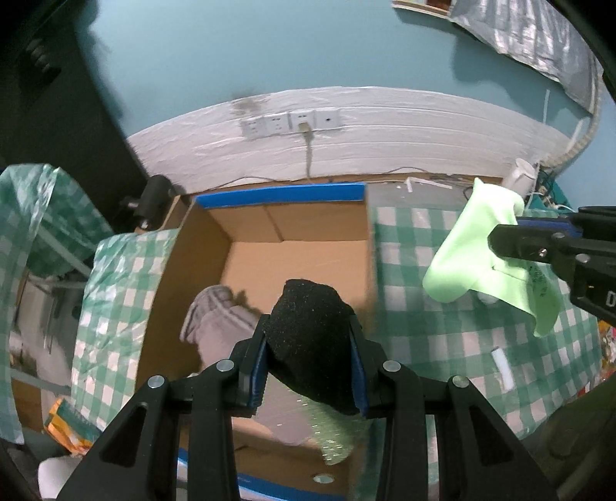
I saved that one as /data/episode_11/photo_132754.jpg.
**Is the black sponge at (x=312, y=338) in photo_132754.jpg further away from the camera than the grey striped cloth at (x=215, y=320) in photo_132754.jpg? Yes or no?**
no

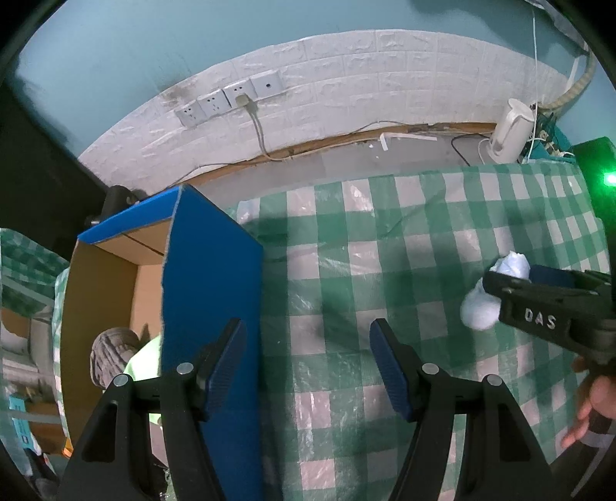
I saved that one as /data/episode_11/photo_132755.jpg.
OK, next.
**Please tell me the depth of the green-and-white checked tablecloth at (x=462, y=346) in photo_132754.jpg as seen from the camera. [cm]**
25.4 centimeters

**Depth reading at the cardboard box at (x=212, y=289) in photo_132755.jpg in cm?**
13.8 centimeters

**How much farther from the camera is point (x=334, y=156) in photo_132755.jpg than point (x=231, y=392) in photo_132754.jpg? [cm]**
67.5 centimeters

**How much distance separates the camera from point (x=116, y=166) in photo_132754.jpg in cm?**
62.6 centimeters

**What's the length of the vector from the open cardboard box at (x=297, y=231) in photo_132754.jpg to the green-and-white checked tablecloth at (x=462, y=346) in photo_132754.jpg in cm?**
28.2 centimeters

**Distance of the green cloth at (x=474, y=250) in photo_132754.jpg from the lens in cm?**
11.3 centimeters

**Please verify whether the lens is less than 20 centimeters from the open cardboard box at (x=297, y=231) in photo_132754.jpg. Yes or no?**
no

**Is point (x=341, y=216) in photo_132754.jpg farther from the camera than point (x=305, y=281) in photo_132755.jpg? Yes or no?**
yes

